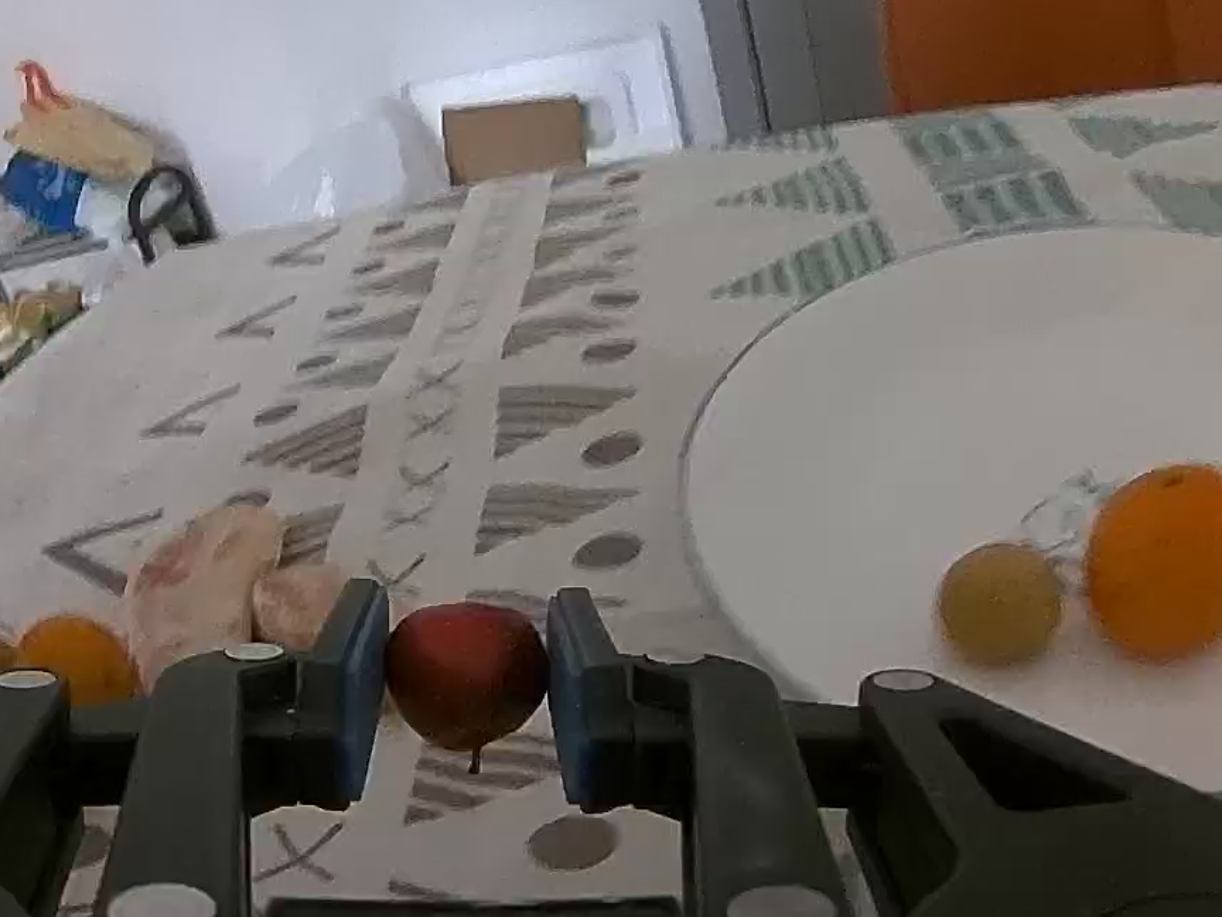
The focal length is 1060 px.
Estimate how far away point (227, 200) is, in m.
2.02
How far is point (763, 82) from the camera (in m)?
1.67
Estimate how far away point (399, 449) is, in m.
0.36
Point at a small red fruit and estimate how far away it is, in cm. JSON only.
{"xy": [463, 661], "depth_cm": 11.7}
